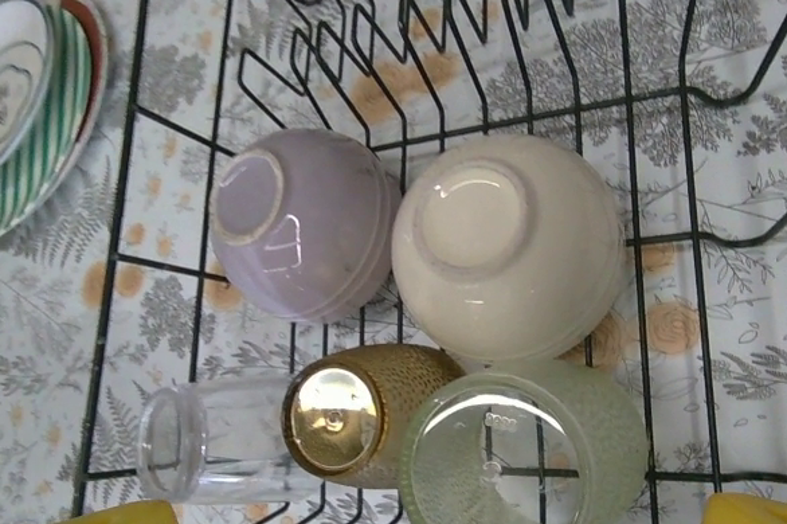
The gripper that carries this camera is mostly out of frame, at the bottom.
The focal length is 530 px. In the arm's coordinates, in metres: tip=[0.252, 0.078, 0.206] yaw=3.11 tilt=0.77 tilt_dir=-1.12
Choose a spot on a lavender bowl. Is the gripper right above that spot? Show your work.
Lavender bowl: pixel (302, 204)
Spot straight below the gripper: (592, 468)
Offset right in the picture ≈ -0.115 m
Offset up in the picture ≈ 0.127 m
Picture right, in the arm's axes = (cos(yaw), sin(yaw)) = (cos(3.11), sin(3.11)) = (-1.000, 0.032)
Picture up, in the arm's axes = (-sin(yaw), cos(yaw)) = (-0.032, -1.000)
Move = offset right × picture right + offset up × picture up = -0.115 × (-1.000, 0.032) + 0.127 × (-0.032, -1.000) = (0.111, -0.131) m
Goal = tip + move = (0.252, 0.078) + (0.111, -0.131) = (0.363, -0.053) m
Length of the move = √(0.111² + (-0.131)²) = 0.172 m
Lined up (within 0.02 m)? 0.172 ≥ 0.02, so no
